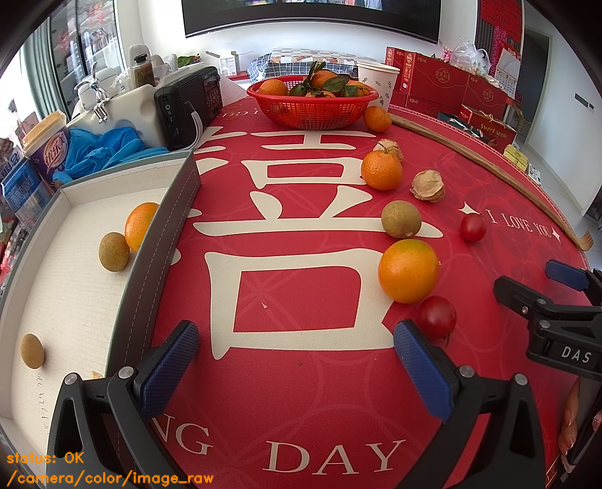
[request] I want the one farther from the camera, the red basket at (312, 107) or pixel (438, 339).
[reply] The red basket at (312, 107)
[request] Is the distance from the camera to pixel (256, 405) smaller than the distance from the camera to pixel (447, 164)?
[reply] Yes
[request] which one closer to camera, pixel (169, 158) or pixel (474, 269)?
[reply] Pixel (474, 269)
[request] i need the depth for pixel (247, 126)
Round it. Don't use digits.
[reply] Twenty-seven centimetres
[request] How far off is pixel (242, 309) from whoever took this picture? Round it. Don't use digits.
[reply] Twelve centimetres
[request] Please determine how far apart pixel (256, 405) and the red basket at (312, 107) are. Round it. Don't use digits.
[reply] Twenty-six centimetres
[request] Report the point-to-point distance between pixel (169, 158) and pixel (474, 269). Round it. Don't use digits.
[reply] Twenty-six centimetres
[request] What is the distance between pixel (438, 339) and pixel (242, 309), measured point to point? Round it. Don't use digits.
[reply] Eleven centimetres
